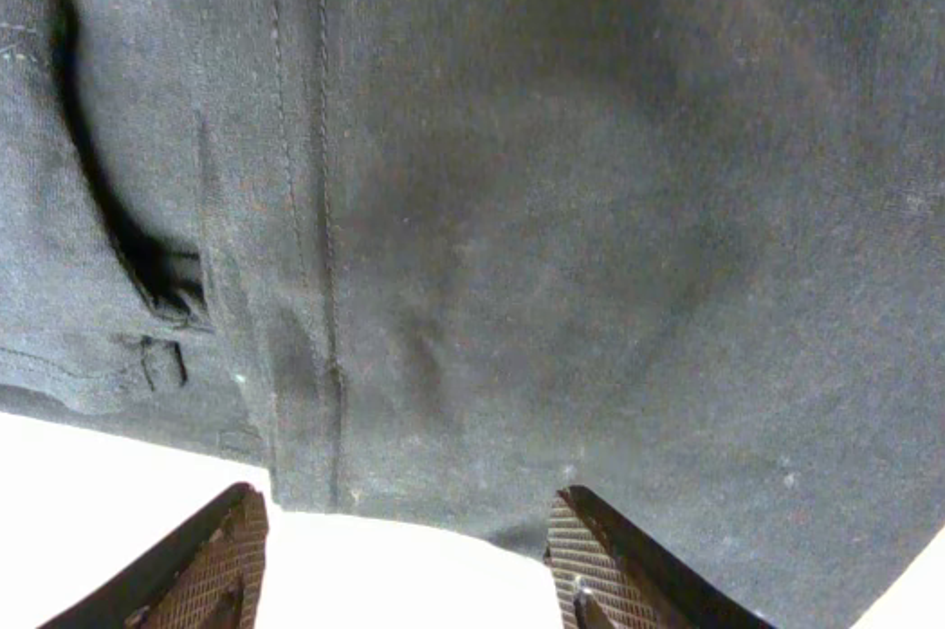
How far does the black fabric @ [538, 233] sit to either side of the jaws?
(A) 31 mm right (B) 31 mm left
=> (A) 31 mm right
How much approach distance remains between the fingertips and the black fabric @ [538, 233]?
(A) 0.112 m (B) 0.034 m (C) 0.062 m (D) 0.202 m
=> (C) 0.062 m
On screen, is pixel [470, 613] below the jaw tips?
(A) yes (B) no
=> (A) yes
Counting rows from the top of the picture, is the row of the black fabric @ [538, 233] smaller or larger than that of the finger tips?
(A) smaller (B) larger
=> (A) smaller
